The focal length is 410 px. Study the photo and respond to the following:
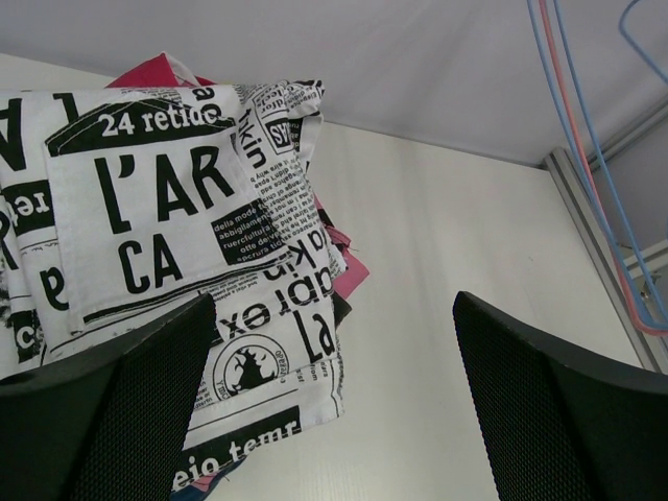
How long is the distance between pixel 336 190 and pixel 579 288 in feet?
1.553

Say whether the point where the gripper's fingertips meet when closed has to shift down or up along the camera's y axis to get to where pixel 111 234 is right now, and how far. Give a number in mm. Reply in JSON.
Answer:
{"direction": "up", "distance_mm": 31}

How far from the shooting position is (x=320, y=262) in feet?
0.960

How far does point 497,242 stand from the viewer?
0.703 metres

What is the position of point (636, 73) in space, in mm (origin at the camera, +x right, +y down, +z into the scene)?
(524, -316, 709)

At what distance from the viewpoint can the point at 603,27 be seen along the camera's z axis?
61.8 centimetres

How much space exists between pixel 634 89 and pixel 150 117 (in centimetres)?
84.0

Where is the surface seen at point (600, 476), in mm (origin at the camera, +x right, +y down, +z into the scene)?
(45, 38, 69)

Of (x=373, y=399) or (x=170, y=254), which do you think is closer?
(x=170, y=254)

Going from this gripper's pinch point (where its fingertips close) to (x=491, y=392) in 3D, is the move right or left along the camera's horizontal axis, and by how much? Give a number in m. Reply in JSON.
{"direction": "right", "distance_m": 0.045}

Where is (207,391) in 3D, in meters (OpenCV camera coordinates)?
(-0.079, 0.084, 0.247)

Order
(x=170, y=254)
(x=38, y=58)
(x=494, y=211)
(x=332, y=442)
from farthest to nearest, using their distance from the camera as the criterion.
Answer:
1. (x=494, y=211)
2. (x=38, y=58)
3. (x=332, y=442)
4. (x=170, y=254)

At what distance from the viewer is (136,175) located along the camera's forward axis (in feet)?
0.956

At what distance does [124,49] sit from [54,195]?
0.393 metres

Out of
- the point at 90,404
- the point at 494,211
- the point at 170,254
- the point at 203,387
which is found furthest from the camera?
the point at 494,211

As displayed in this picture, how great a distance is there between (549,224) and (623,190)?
0.210 meters

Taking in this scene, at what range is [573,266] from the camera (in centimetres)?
74.9

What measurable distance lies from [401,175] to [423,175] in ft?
0.155

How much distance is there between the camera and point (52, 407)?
0.065 m

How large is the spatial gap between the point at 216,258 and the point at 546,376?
239mm

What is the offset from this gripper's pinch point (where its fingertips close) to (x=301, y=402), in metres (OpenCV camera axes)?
(-0.022, 0.080, 0.117)

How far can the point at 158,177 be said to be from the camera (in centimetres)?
29.9

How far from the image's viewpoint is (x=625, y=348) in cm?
69.1

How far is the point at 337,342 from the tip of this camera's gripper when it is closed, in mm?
159

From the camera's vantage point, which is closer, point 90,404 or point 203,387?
point 90,404

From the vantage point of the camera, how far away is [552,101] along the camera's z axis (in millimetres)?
744

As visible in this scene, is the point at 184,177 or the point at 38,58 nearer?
the point at 184,177
